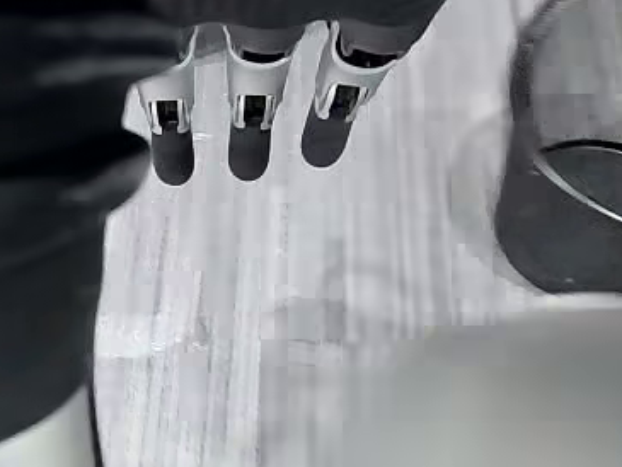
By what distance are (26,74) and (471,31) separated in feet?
2.29

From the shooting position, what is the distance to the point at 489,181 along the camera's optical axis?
602mm

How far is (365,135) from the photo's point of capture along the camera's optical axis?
0.64 m

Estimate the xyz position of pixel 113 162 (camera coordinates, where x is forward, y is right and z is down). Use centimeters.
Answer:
(5.7, -2.3, -0.8)

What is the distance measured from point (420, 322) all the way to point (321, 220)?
0.506ft

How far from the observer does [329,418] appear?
1.811 ft

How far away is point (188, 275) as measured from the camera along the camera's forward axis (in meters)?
0.62

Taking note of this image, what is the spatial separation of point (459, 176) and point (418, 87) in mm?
126

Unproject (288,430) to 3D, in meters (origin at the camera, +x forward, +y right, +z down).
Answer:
(0.555, -0.026, 0.206)

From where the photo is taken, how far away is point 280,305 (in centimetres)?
59.3

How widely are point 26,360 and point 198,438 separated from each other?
1.849 feet

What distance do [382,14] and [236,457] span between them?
1.822 ft

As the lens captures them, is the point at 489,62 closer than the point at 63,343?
No

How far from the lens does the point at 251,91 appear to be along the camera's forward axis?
135 mm

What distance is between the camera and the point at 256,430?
0.56 metres

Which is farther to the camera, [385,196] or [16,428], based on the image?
[385,196]

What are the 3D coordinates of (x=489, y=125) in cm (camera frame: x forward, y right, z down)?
(62.0, 20.1, -12.5)

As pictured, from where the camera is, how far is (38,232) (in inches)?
1.97

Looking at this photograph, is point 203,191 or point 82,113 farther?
point 203,191

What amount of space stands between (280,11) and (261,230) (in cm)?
55.5

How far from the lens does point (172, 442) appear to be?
571mm
